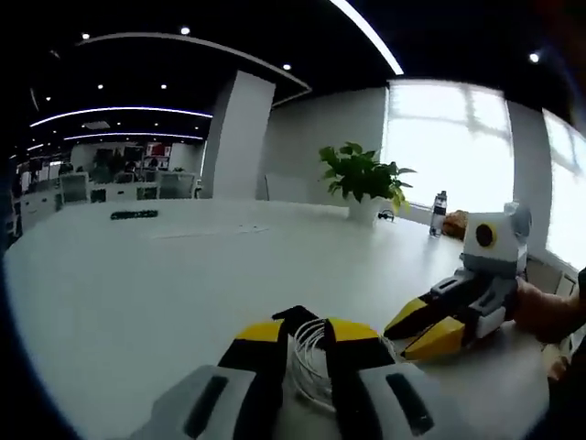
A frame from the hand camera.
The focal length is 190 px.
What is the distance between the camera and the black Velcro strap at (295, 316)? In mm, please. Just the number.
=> 162
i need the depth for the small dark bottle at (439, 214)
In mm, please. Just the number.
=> 813
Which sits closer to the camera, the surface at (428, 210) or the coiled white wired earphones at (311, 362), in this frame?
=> coiled white wired earphones at (311, 362)
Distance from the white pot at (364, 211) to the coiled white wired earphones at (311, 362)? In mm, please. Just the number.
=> 738
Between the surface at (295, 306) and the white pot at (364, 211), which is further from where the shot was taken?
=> white pot at (364, 211)
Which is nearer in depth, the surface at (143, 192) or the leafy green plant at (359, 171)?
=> leafy green plant at (359, 171)
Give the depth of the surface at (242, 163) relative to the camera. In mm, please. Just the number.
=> 2576
